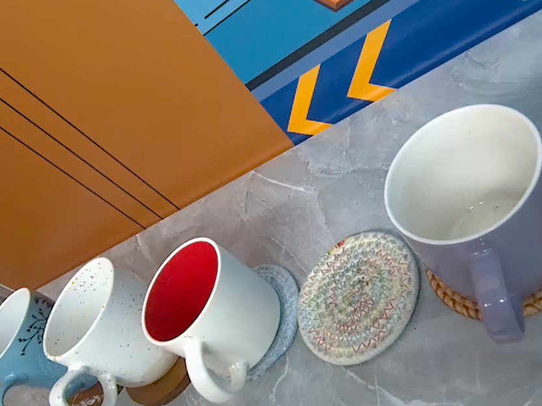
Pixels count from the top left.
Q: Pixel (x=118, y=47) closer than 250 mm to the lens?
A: No.
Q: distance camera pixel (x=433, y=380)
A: The camera is 27.1 cm from pixel (x=433, y=380).
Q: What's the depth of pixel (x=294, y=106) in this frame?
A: Somewhere near 51.4 cm.
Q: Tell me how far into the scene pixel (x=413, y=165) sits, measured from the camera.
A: Roughly 27.0 cm.
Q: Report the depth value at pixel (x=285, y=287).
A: Depth: 39.7 cm.
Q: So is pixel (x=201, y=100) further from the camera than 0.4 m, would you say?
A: Yes.
